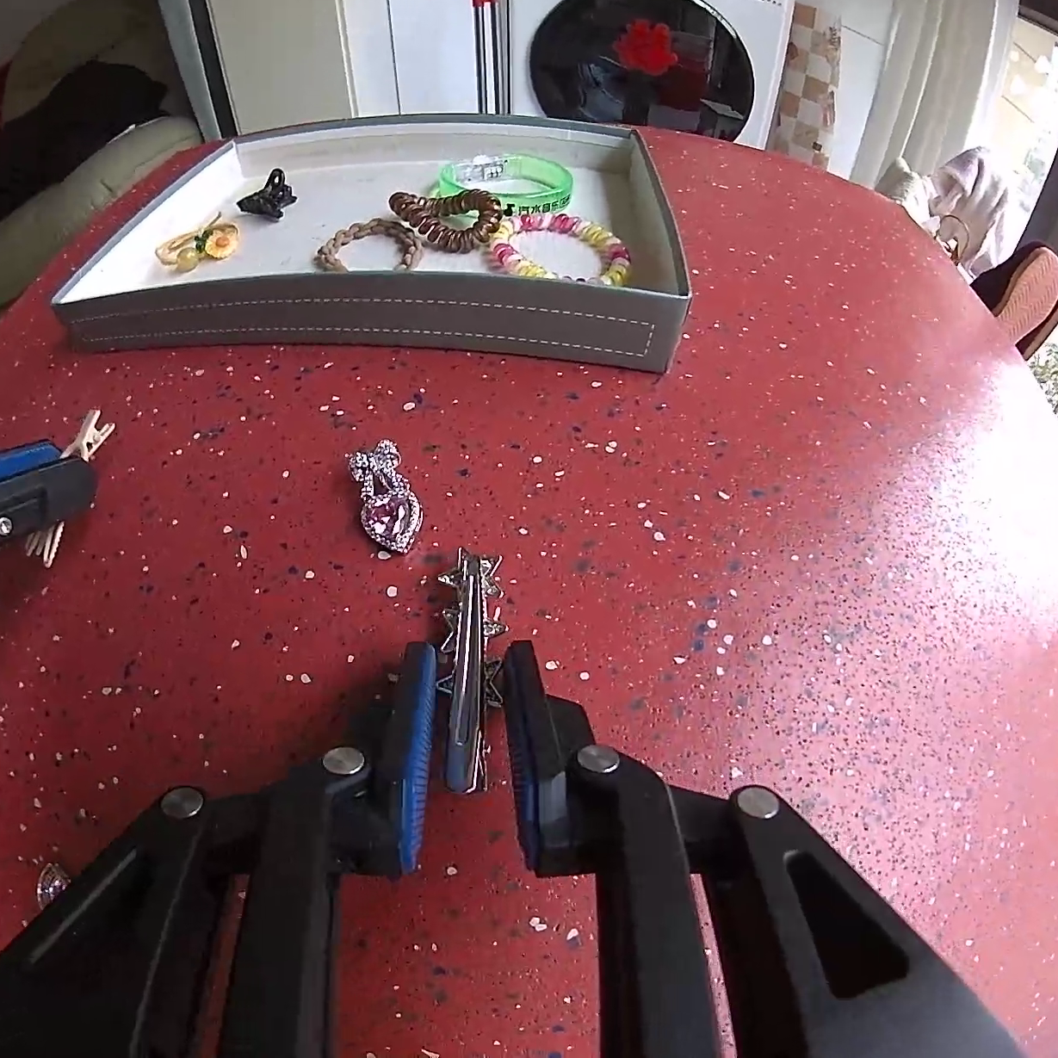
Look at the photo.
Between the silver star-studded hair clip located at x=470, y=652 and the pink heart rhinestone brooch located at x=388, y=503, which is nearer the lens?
silver star-studded hair clip
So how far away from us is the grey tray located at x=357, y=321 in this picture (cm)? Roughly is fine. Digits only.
19
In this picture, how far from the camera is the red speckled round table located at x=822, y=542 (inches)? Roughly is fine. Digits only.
6
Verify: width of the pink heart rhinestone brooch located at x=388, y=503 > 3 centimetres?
No
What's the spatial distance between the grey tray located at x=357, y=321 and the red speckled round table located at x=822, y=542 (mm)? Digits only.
185
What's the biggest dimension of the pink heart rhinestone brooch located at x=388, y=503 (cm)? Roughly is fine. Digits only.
3
